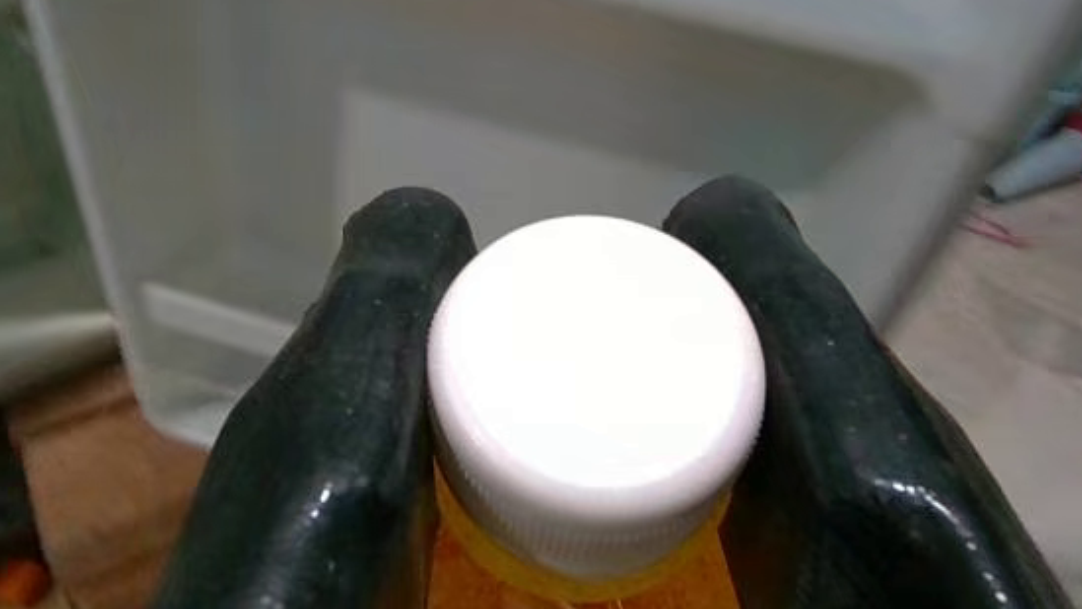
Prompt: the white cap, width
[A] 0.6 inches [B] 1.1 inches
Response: B

